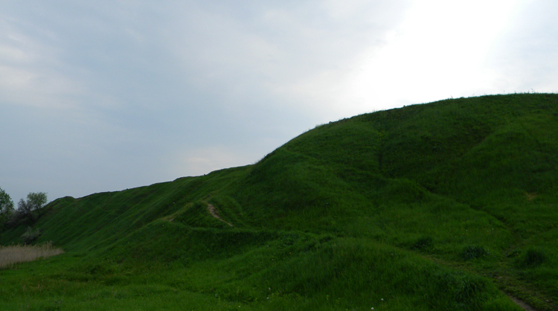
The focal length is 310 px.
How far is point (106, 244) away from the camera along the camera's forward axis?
27.1 meters

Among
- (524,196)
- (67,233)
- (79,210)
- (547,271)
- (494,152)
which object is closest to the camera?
(547,271)

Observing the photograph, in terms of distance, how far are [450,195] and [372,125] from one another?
48.5 ft

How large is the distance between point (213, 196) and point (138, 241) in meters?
6.99

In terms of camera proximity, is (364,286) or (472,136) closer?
(364,286)

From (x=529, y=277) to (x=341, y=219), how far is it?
957cm

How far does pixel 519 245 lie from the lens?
1162 cm

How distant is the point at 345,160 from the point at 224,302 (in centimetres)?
1749

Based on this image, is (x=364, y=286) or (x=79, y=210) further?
(x=79, y=210)

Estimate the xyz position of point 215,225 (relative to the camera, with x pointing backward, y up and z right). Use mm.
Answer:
(-20203, -4464, -4082)

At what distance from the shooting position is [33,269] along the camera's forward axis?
20672 millimetres

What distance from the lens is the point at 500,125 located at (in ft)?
77.7

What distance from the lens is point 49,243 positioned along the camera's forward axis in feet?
113

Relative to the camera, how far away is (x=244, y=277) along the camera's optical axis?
503 inches

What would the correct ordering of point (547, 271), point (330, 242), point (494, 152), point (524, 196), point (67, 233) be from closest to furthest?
point (547, 271)
point (330, 242)
point (524, 196)
point (494, 152)
point (67, 233)

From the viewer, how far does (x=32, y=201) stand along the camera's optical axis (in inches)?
2464

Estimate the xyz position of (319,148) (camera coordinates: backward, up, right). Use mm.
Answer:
(-28328, 636, 3649)

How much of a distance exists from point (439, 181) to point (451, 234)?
7103mm

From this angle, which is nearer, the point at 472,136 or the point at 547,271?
the point at 547,271

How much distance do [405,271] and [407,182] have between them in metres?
12.0

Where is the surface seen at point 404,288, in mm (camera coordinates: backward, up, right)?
(-8719, -3678, 3472)

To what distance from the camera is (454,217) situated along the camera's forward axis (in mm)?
15383

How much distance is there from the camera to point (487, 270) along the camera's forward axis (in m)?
9.80
